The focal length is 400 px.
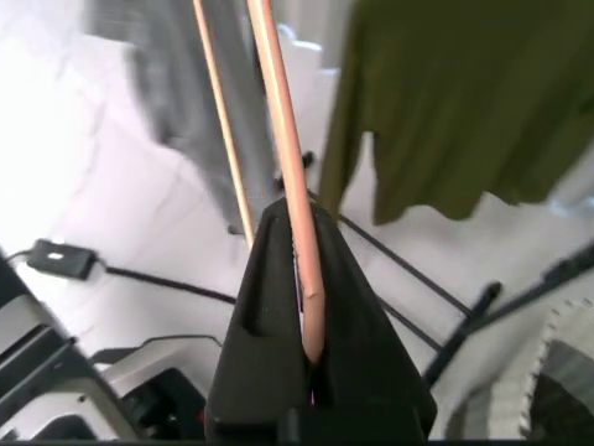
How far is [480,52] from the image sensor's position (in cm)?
53.1

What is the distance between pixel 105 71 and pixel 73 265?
3.045 feet

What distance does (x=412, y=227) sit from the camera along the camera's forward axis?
52.42 inches

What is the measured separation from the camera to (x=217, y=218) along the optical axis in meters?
1.34

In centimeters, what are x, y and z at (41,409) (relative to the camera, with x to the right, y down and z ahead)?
(-27.1, 19.8, 39.5)

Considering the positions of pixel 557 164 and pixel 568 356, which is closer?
pixel 557 164

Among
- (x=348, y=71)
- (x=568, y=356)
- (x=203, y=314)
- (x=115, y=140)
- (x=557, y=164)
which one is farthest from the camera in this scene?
(x=115, y=140)

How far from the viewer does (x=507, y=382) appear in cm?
77.8

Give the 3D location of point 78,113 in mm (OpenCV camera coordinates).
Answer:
(-886, -446, 1535)

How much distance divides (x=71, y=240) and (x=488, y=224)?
1373 millimetres

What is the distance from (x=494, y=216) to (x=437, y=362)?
0.53m

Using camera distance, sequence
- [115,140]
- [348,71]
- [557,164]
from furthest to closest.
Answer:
1. [115,140]
2. [557,164]
3. [348,71]

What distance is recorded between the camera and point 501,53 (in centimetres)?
53.5

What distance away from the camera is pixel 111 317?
1.16m

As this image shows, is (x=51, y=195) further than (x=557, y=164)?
Yes

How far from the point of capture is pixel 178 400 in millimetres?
855

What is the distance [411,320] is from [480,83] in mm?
776

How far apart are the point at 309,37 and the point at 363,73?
1.27 meters

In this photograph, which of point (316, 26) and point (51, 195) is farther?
point (316, 26)

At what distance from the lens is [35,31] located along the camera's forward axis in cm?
176.0

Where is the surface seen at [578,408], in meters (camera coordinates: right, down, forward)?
(0.623, 0.412, 0.937)

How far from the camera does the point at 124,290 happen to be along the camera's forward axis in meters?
1.21

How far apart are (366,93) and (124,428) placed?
1.695 ft
